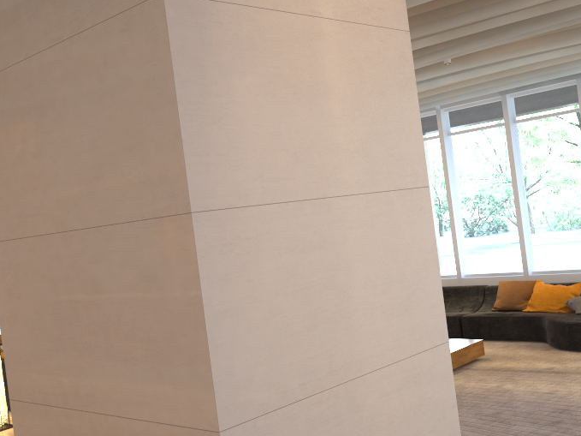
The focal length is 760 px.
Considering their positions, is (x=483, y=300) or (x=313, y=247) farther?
(x=483, y=300)

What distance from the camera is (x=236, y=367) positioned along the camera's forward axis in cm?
221

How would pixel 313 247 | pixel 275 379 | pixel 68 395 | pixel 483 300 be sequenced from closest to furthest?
pixel 275 379
pixel 313 247
pixel 68 395
pixel 483 300

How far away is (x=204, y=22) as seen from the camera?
224 centimetres

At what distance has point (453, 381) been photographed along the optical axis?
3.05 m

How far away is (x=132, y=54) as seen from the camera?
88.6 inches

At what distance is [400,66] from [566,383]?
4.89m

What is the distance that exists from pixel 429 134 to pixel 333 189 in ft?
42.7

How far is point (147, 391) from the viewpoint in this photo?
2.35 metres

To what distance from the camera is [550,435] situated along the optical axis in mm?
5529

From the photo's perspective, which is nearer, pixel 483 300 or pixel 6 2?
pixel 6 2

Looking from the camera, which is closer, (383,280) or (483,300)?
(383,280)

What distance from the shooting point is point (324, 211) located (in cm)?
256

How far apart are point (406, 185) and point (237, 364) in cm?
110

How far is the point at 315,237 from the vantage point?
8.25 feet

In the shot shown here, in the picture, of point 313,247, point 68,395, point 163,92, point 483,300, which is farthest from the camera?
point 483,300

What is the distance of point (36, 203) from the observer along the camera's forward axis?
2.70 meters

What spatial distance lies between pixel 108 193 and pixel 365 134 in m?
0.96

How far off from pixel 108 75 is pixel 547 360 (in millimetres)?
6684

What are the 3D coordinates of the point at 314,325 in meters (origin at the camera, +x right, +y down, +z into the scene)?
(0.08, 0.35, 2.47)

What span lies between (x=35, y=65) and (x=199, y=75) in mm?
760

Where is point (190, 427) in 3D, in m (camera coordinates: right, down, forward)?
(-0.29, 0.62, 2.22)

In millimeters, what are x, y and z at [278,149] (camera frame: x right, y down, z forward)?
(-39, -219, 2424)
